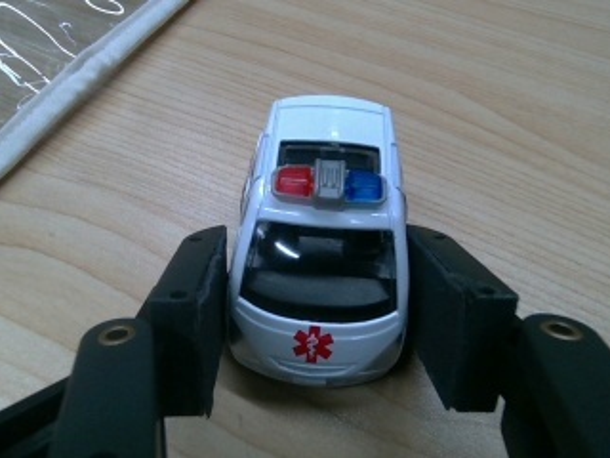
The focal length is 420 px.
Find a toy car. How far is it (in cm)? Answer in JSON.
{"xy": [317, 291], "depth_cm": 7.9}
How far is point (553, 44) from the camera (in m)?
0.168
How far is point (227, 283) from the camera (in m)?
0.089
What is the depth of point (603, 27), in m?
0.174
